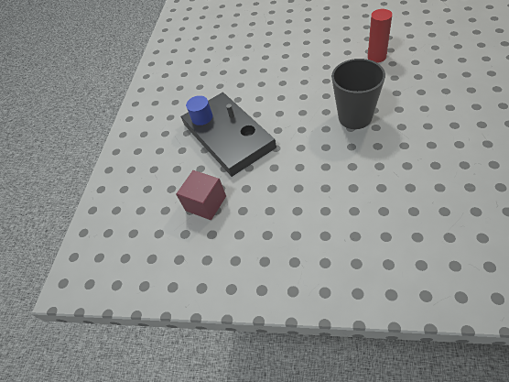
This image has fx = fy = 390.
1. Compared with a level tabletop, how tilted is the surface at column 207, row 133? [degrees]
0
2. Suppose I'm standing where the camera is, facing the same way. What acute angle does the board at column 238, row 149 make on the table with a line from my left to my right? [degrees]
55
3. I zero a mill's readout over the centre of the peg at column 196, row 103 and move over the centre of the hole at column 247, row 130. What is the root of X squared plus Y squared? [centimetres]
8.0
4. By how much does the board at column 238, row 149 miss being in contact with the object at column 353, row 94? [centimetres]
9.8
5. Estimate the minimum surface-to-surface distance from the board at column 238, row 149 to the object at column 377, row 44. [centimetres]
22.8
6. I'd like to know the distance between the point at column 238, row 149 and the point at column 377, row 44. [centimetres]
28.1
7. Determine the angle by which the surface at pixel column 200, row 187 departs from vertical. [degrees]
90
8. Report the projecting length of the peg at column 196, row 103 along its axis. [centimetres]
2.8
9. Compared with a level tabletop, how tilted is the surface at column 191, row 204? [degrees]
89
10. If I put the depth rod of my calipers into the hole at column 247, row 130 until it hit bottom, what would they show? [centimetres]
1.2
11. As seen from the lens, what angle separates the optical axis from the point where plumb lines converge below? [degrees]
37
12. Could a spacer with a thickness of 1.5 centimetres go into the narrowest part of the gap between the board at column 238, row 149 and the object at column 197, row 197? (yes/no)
Yes
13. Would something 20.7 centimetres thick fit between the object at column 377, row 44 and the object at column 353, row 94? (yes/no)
No
